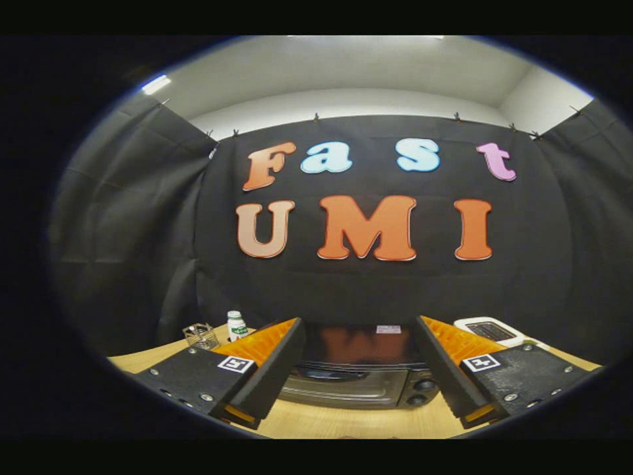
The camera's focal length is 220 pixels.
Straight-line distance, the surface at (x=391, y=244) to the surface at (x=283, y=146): 66.0 centimeters.
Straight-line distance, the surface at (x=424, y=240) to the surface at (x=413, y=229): 5.9 centimeters.
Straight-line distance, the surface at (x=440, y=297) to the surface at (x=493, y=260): 26.1 centimeters.
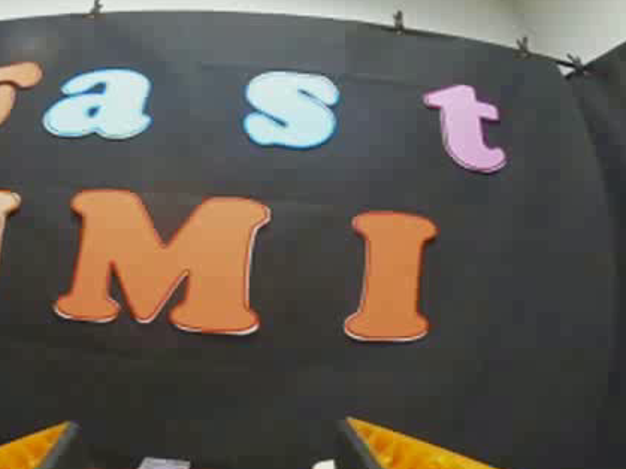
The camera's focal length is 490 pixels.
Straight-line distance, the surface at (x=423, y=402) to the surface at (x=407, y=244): 31.3 centimeters.
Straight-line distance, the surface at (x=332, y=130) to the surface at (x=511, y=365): 58.9 centimeters.
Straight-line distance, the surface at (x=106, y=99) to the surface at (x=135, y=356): 53.8 centimeters.
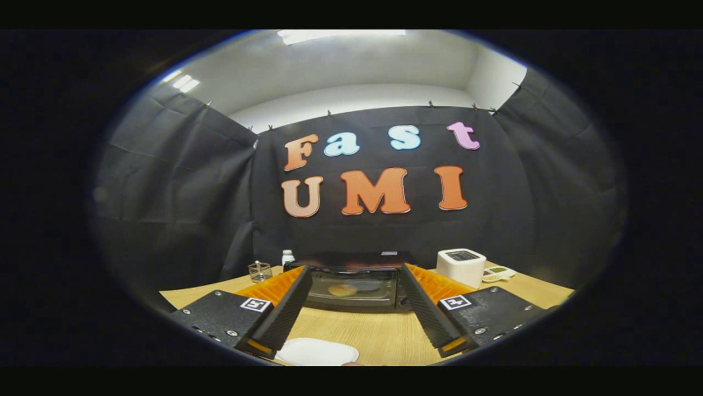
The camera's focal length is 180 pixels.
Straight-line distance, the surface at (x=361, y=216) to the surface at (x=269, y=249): 65.0 centimeters.
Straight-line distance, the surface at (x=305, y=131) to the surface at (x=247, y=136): 47.4 centimeters.
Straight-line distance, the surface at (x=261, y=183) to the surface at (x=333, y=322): 104.5 centimeters.
